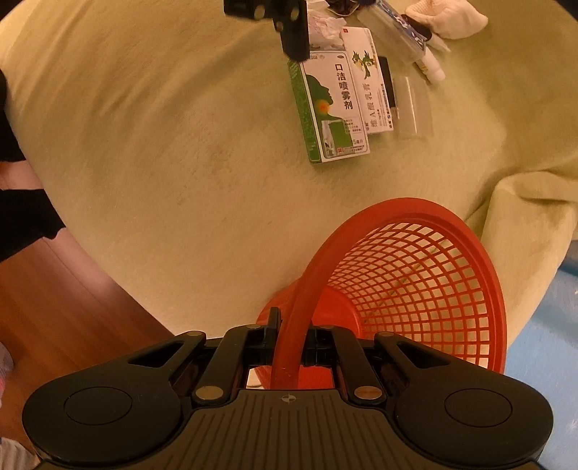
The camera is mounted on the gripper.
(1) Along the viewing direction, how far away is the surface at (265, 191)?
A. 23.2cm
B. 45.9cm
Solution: A
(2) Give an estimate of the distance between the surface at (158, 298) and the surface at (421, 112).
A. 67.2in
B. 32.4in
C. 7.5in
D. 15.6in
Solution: D
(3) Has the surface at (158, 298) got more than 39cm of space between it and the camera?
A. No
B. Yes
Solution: A
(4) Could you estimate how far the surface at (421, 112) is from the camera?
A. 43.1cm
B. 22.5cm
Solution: B
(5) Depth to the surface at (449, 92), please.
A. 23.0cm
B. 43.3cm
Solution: A
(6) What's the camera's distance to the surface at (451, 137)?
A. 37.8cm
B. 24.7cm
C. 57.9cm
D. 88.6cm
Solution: B
